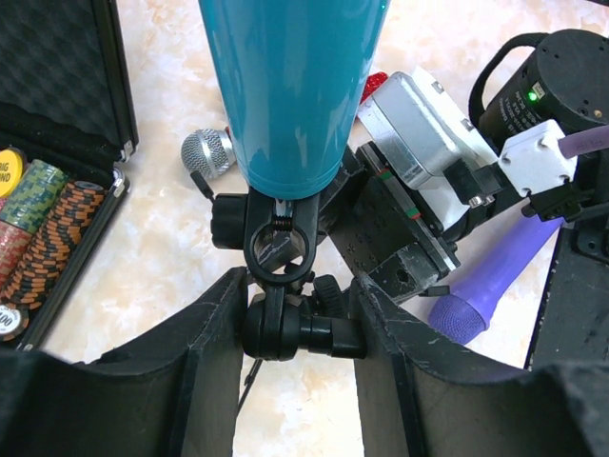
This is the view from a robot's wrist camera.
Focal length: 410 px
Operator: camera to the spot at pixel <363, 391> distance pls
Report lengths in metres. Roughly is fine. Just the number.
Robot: 0.11
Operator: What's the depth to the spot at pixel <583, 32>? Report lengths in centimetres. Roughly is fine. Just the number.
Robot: 20
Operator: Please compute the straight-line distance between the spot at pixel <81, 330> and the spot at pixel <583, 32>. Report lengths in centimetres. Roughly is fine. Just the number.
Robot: 45
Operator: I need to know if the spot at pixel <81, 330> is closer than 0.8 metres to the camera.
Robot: yes
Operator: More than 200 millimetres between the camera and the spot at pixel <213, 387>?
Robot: no
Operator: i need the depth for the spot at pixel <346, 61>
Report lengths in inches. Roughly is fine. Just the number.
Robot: 3
